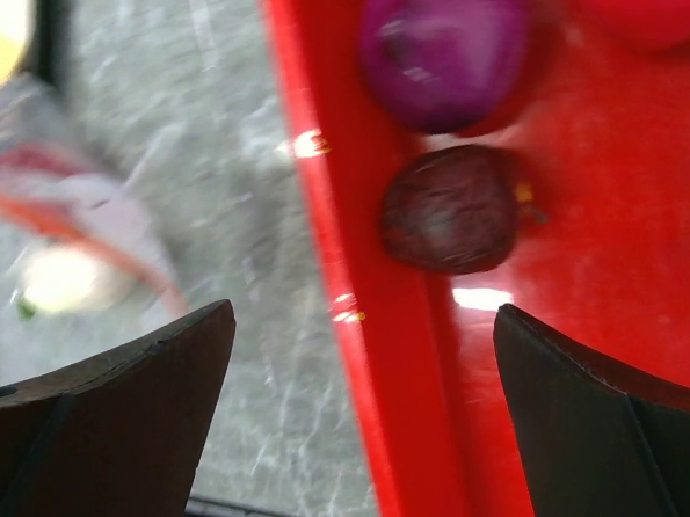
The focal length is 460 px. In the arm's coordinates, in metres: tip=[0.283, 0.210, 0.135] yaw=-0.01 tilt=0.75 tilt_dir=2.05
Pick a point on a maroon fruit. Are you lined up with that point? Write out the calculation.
Maroon fruit: at (449, 209)
Where the gripper would land if lowered vertically: (424, 268)
Offset right in the image ~ 0.013 m
Offset up in the image ~ 0.028 m
Image right, in the arm's axes = (cos(yaw), sin(yaw)) = (cos(-0.01), sin(-0.01)) = (1.000, -0.010)
Image up, in the arm's axes = (-sin(yaw), cos(yaw)) = (0.010, 1.000)
Move = offset right * image right + offset up * image up = 0.013 * (1.000, -0.010) + 0.028 * (0.010, 1.000) = (0.013, 0.028) m
New position = tip + move = (0.283, 0.210) + (0.013, 0.028) = (0.296, 0.238) m
Length of the move = sqrt(0.013**2 + 0.028**2) = 0.031 m
Lined up (within 0.02 m)? 0.031 >= 0.02, so no
